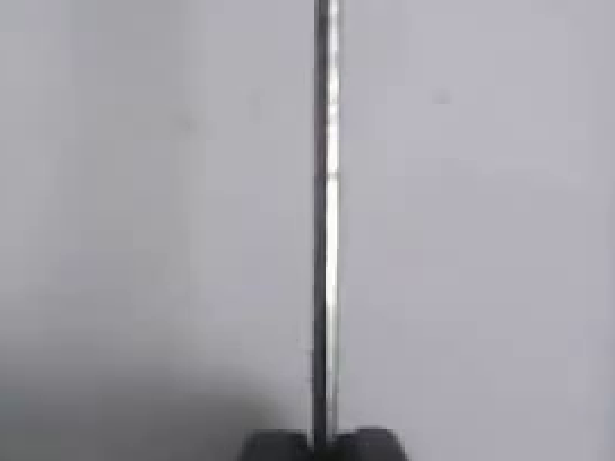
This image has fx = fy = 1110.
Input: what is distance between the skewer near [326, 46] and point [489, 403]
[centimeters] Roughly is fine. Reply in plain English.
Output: Straight line: 5 cm.
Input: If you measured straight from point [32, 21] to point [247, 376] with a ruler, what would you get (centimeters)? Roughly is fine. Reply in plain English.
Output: Around 5 cm.
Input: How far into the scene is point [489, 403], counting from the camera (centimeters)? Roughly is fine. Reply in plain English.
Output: About 13 cm from the camera.
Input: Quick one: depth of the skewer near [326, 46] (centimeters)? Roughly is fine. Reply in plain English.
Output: It's roughly 12 cm from the lens.
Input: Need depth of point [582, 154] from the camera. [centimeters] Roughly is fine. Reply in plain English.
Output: I'd say 12 cm.
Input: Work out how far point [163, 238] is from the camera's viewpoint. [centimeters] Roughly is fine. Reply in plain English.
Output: The depth is 13 cm.
